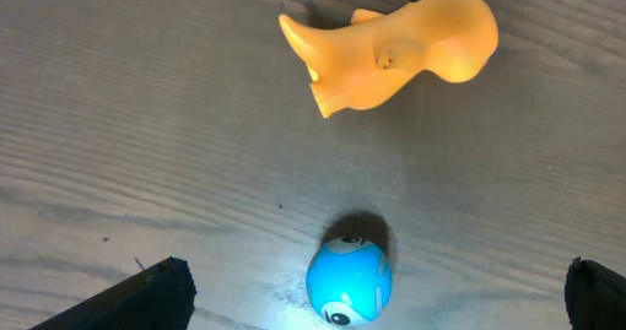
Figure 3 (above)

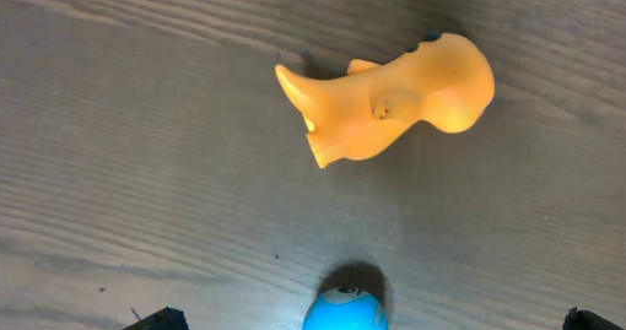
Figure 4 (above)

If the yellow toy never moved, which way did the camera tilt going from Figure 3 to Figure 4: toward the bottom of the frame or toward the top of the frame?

toward the top of the frame

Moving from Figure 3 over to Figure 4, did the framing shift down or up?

up

